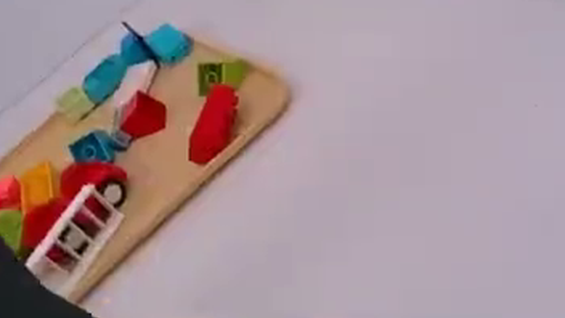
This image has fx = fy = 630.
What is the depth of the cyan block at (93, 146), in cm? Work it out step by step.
Physical size ≈ 4.1 cm
Edge pixels: (69, 146), (113, 146)
Size in the image = 113 − 69 = 44 px
Depth = focal length × physical size / size in the image = 630 × 4.1 / 44 = 58.7 cm
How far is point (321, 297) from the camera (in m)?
0.379
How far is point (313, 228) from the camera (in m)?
0.420
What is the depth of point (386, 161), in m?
0.433
